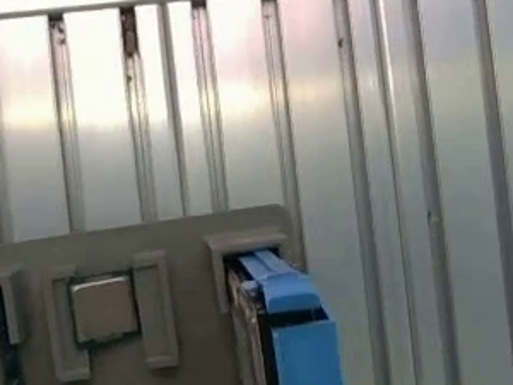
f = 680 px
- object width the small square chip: 3.1 centimeters.
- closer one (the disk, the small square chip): The disk.
